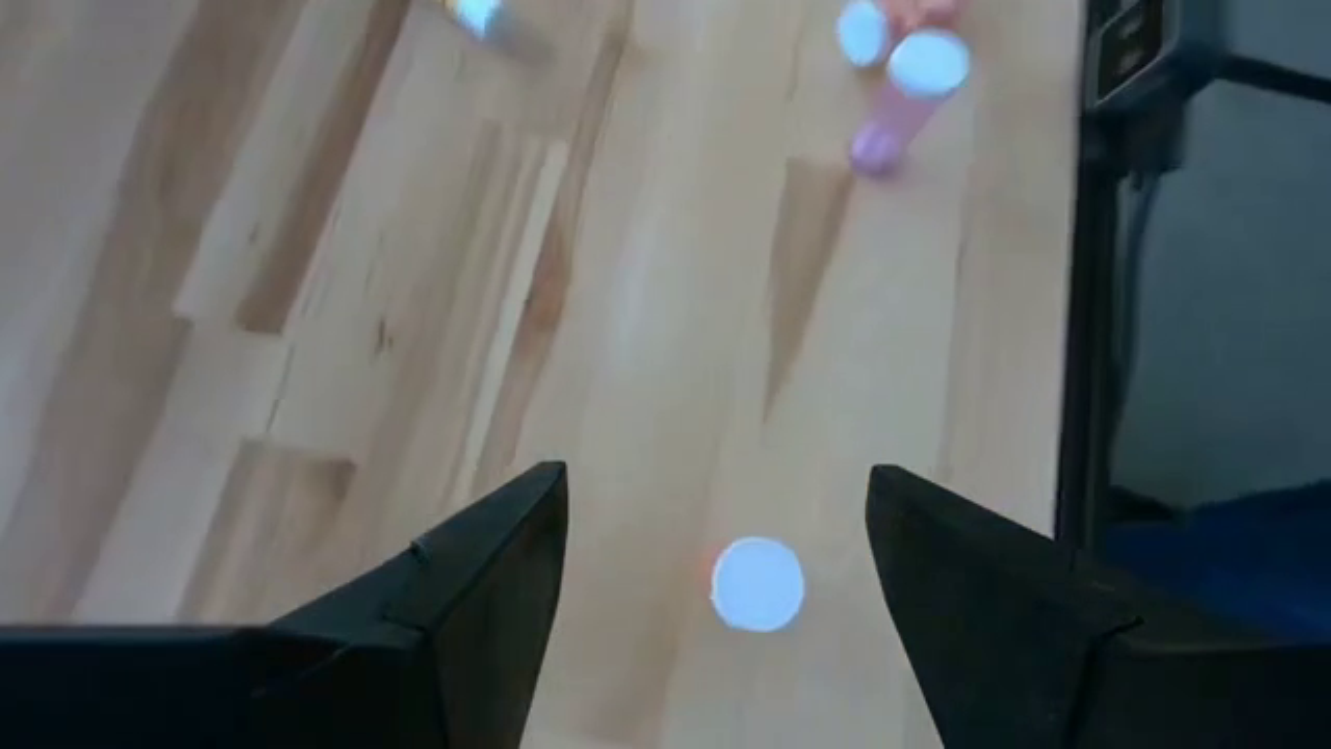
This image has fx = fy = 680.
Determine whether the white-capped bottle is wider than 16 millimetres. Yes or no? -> yes
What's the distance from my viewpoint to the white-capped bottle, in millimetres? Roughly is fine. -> approx. 190 millimetres
